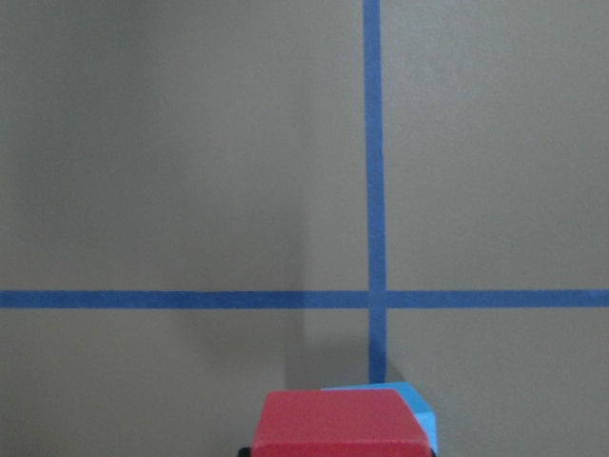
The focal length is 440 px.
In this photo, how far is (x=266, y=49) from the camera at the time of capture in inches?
10.00

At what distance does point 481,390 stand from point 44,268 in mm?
253

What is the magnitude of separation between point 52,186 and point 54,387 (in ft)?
0.365

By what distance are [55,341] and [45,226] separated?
0.210 feet

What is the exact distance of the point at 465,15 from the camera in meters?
0.258

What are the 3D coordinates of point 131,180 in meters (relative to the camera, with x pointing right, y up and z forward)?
(-0.097, 0.028, 0.248)

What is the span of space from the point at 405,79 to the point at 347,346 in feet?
0.511

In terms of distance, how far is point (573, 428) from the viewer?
0.247 metres

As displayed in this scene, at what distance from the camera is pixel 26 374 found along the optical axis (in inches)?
9.50

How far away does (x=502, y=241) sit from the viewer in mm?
252

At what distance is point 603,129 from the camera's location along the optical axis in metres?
0.257

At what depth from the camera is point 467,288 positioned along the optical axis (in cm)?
25.0

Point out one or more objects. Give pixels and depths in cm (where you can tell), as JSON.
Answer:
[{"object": "blue block", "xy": [422, 411]}, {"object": "red block", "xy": [337, 427], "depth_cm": 13.6}]

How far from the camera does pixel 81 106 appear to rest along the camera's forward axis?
0.819 feet

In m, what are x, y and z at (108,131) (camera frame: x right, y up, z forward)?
(-0.110, 0.056, 0.249)
